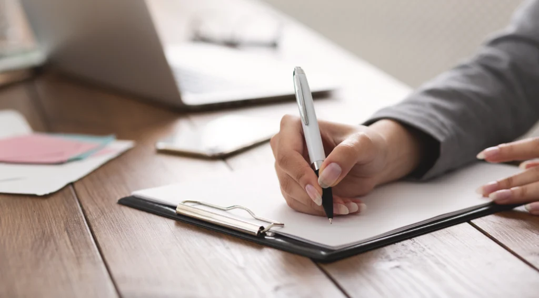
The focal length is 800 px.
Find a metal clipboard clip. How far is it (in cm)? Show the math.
Location: (225, 219)
Edges: (177, 207), (283, 226)
Apparent size = √((283 − 177)² + (226 − 207)²) = 108 px
Physical size ≈ 8.5 cm
Distance from the camera = focal length × physical size ÷ apparent size = 800 × 8.5 ÷ 108 = 63.0 cm
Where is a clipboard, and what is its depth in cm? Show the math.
Location: (288, 242)
Edges: (118, 201), (519, 204)
Apparent size = √((519 − 118)² + (204 − 201)²) = 401 px
Physical size ≈ 31.1 cm
Distance from the camera = focal length × physical size ÷ apparent size = 800 × 31.1 ÷ 401 = 62.0 cm
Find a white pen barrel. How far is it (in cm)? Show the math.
Location: (311, 126)
Edges: (303, 73), (318, 167)
Apparent size = √((318 − 303)² + (167 − 73)²) = 95 px
Physical size ≈ 7.7 cm
Distance from the camera = focal length × physical size ÷ apparent size = 800 × 7.7 ÷ 95 = 64.8 cm
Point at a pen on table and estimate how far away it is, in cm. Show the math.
Location: (311, 133)
Edges: (296, 67), (331, 222)
Apparent size = √((331 − 296)² + (222 − 67)²) = 159 px
Physical size ≈ 13.0 cm
Distance from the camera = focal length × physical size ÷ apparent size = 800 × 13.0 ÷ 159 = 65.4 cm
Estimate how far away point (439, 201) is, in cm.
66.8
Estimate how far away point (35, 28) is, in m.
1.150
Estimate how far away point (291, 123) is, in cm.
68.3
